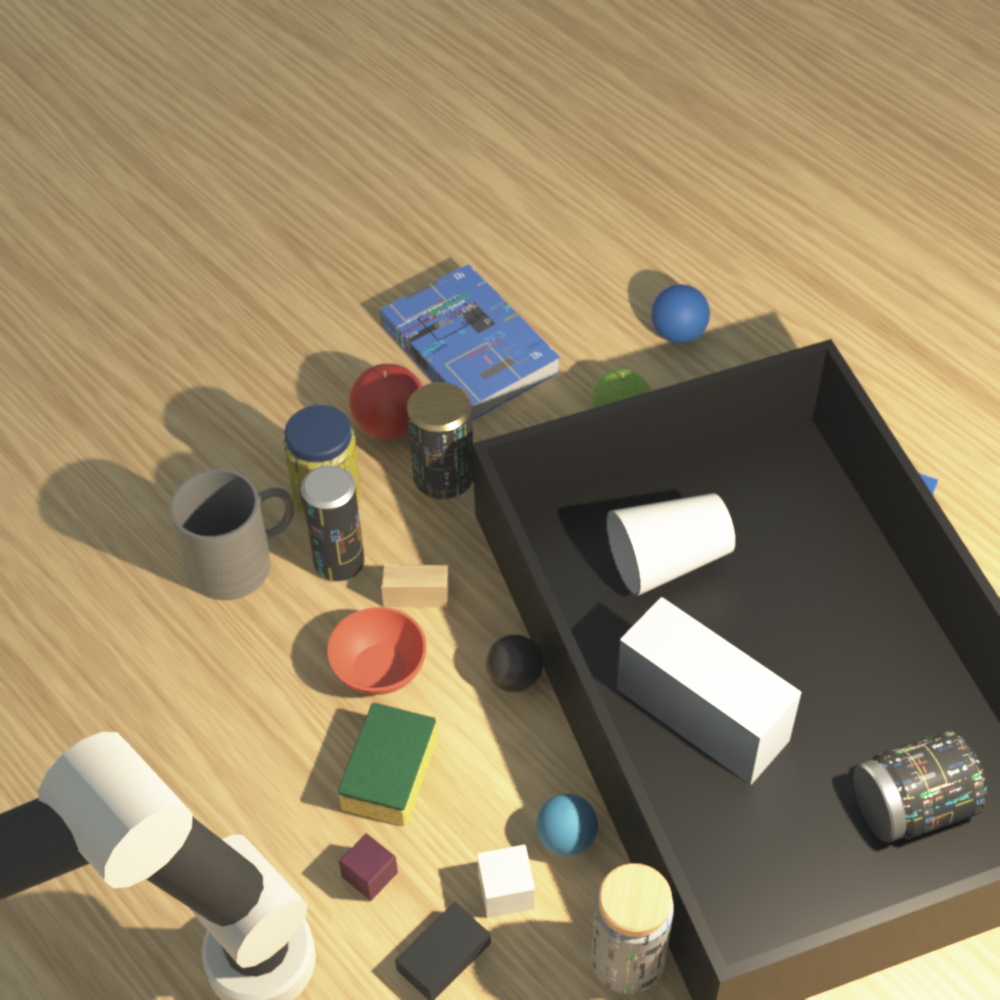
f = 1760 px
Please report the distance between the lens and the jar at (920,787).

5.2 ft

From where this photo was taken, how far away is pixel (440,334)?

6.5 ft

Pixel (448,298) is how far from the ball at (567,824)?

2.3 ft

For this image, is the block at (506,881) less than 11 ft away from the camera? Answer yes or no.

yes

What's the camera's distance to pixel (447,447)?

5.9 ft

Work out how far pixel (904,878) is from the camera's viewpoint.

5.3 ft

